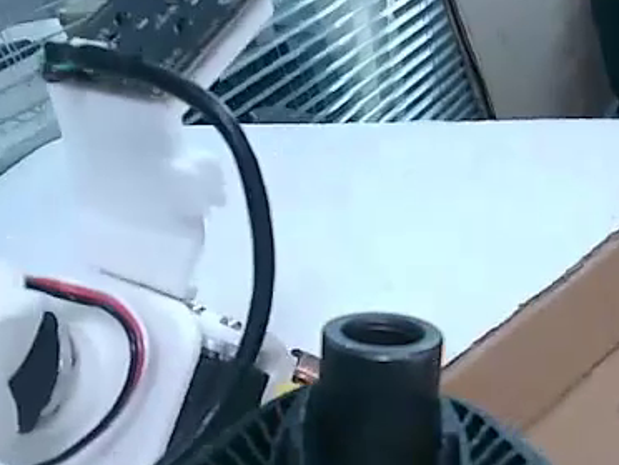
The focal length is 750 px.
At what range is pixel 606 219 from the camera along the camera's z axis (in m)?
0.317

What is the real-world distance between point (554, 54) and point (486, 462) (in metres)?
0.984

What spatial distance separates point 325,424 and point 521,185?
28.0 centimetres

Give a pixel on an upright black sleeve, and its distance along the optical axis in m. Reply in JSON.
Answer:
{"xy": [380, 375], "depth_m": 0.106}

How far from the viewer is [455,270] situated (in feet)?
1.060

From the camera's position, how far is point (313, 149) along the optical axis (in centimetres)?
50.2

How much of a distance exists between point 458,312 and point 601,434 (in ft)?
0.302

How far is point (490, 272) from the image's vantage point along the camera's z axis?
0.314 metres

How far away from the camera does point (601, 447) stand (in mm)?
210

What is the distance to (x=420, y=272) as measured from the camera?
33.3 cm

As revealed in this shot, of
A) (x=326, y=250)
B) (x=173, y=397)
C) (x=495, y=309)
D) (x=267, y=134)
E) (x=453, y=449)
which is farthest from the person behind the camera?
(x=267, y=134)

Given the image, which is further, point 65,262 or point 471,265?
point 65,262

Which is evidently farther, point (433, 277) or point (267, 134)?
point (267, 134)

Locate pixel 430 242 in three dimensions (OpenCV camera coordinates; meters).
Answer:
(0.057, 0.004, 0.352)

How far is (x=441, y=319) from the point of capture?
297mm

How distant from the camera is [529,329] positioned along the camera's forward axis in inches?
8.48

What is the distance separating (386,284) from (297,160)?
17.9 cm

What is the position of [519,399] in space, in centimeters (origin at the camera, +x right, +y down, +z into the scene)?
(6.4, 5.1, 22.2)
